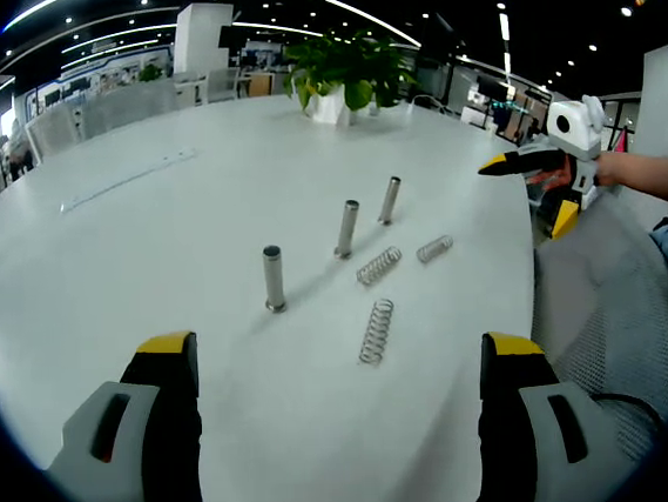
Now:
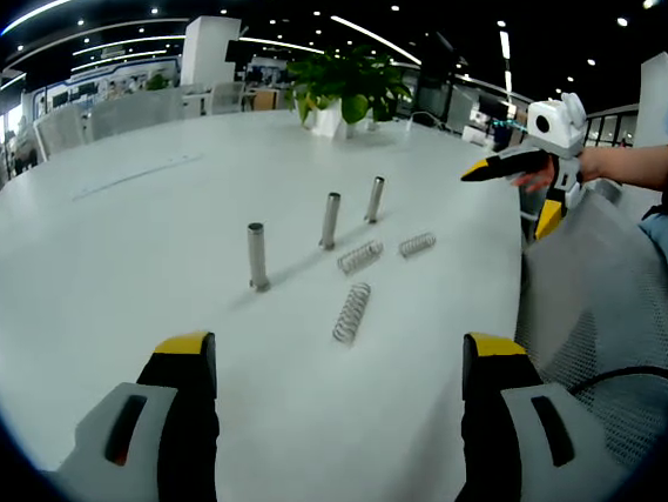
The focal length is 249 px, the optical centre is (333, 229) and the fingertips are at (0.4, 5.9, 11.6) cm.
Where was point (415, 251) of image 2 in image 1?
[433, 255]
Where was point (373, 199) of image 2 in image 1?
[388, 200]
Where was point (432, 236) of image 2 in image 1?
[449, 239]
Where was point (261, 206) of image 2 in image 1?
[266, 208]
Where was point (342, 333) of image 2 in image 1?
[369, 356]
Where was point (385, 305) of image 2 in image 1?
[407, 318]
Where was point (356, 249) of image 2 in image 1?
[374, 258]
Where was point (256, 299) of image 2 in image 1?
[274, 321]
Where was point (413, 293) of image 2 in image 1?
[435, 304]
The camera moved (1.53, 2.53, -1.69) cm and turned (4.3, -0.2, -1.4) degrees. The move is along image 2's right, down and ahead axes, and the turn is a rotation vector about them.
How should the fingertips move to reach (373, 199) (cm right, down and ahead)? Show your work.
In image 1: (388, 200)
Lens distortion: small
With the camera's turn undone = (388, 200) rotated by (-4.3, 0.2, 1.4) degrees = (389, 220)
Parallax in y = 220 − 199 = 21 px
Pixels from centre = 220 − 229 = -9 px
Depth = (focal length × move down − pixels from centre × move ahead) / parallax = (249 × 2.53 − (-9) × (-1.69)) / 21 = (629.97 − 15.21) / 21 = 614.76 / 21 = 29.3 cm
Right of the camera = (x − centre x) × depth / focal length = (373 − 333) × 29.3 / 249 = 4.7 cm
Down from the camera = (y − centre y) × depth / focal length = (199 − 229) × 29.3 / 249 = -3.5 cm
Offset = (right, down, depth) − fingertips = (4.7, -3.5, 29.3) − (0.4, 5.9, 11.6) = (4.3, -9.4, 17.7) cm
Between the fingers? no
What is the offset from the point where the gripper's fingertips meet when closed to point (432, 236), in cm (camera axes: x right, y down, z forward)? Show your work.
In image 1: (449, 239)
Lens distortion: small
With the camera's turn undone = (449, 239) rotated by (-4.3, 0.2, 1.4) degrees = (450, 261)
Parallax in y = 261 − 236 = 25 px
Pixels from centre = 261 − 229 = 32 px
Depth = (focal length × move down − pixels from centre × move ahead) / parallax = (249 × 2.53 − 32 × (-1.69)) / 25 = (629.97 − (-54.08)) / 25 = 684.05 / 25 = 27.4 cm
Right of the camera ≈ 11.5 cm
Down from the camera ≈ 0.9 cm
Offset = (right, down, depth) − fingertips = (11.5, 0.9, 27.4) − (0.4, 5.9, 11.6) = (11.1, -5.0, 15.8) cm
Between the fingers? no
